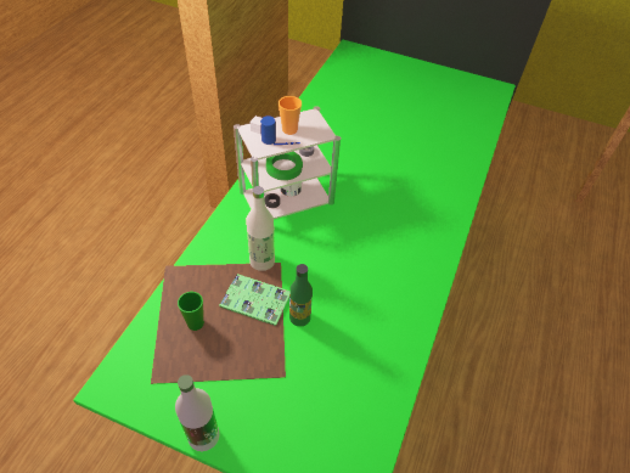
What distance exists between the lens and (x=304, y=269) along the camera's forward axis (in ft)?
4.342

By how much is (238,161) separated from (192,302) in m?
0.493

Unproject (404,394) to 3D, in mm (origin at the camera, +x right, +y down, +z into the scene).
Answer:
(230, 408, 1365)

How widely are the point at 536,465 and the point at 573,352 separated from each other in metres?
0.552

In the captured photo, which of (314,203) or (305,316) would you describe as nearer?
(305,316)

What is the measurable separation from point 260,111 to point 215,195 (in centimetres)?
46.4

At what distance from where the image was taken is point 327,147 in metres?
1.974

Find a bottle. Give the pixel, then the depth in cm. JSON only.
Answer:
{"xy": [260, 232], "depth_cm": 146.4}

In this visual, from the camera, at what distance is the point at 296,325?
1.480 meters

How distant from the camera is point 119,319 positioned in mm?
2279

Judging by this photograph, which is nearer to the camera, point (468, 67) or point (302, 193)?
point (302, 193)

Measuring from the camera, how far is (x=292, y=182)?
1646mm

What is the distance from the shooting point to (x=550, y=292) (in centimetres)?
246.9

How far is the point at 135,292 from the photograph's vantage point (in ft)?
7.777

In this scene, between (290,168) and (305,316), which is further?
(290,168)

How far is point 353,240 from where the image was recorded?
5.556ft

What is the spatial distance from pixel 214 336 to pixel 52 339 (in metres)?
1.120

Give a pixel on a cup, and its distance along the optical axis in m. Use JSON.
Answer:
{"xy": [190, 304], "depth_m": 1.440}

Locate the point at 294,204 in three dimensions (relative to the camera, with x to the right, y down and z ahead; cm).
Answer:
(-6.7, -10.4, 177.0)
